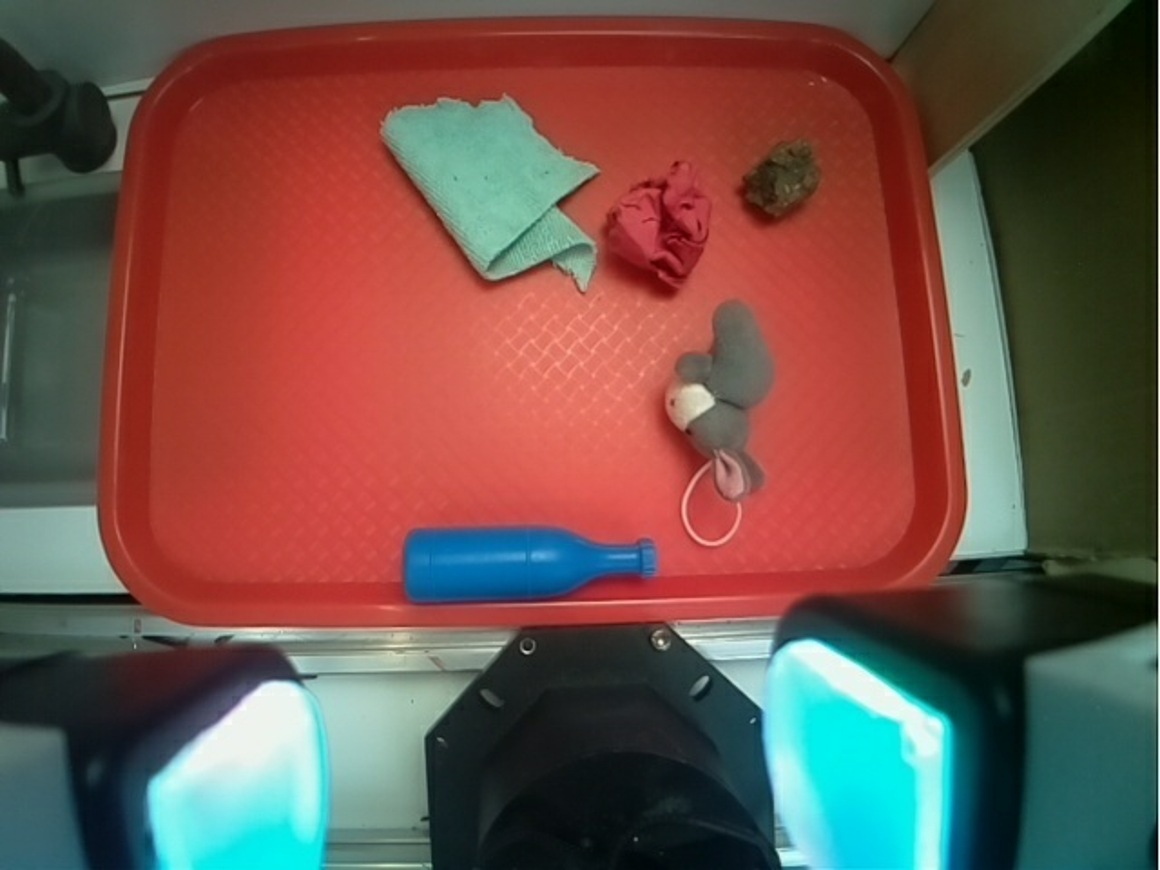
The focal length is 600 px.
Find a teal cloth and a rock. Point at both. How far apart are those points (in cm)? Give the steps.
Teal cloth: pixel (484, 183), depth ≈ 29.4 cm
Rock: pixel (782, 176), depth ≈ 28.7 cm
Gap across the image ≈ 14.6 cm
Depth gap = 29.4 − 28.7 = 0.7 cm
Total distance = √(gap across the image² + depth gap²) = √(14.6² + 0.7²) = 14.6 cm
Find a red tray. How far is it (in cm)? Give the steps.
Pixel: (202, 564)
Edge pixels: (108, 333), (945, 315)
Size in the image = √((945 − 108)² + (333 − 315)²) = 837 px
Real size ≈ 40.9 cm
Distance from the camera = focal length × real size ÷ size in the image = 600 × 40.9 ÷ 837 = 29.3 cm
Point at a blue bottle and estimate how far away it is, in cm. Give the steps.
Pixel: (515, 564)
Edge pixels: (404, 567), (656, 561)
Size in the image = √((656 − 404)² + (567 − 561)²) = 252 px
Real size ≈ 10.8 cm
Distance from the camera = focal length × real size ÷ size in the image = 600 × 10.8 ÷ 252 = 25.7 cm
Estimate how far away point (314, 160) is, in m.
0.298
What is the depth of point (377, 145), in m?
0.301
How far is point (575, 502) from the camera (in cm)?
28.7
